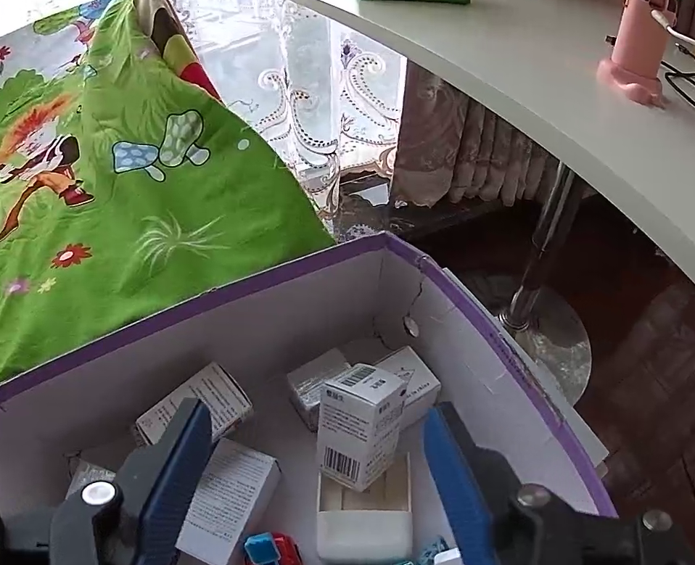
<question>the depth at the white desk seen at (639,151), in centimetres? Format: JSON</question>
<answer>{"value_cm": 22.9}</answer>
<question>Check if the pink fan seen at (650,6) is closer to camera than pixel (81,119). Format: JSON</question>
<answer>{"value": true}</answer>
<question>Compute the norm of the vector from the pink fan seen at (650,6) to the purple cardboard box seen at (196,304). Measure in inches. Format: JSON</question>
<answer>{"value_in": 15.9}</answer>
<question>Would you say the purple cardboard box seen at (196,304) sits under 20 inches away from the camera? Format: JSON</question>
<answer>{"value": true}</answer>
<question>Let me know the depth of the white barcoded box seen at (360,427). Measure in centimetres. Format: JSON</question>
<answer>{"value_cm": 25.5}</answer>
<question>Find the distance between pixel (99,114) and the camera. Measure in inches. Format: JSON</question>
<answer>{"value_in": 14.6}</answer>
